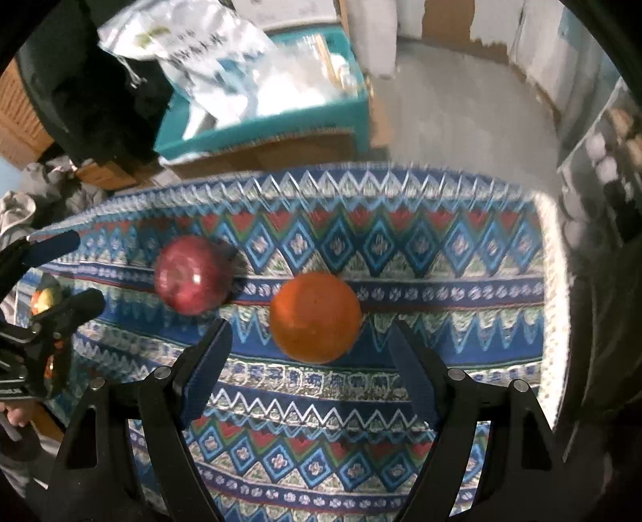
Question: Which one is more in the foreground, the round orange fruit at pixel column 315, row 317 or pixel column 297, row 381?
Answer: The round orange fruit at pixel column 315, row 317

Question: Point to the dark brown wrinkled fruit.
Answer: I can't answer that: there isn't a dark brown wrinkled fruit in the photo.

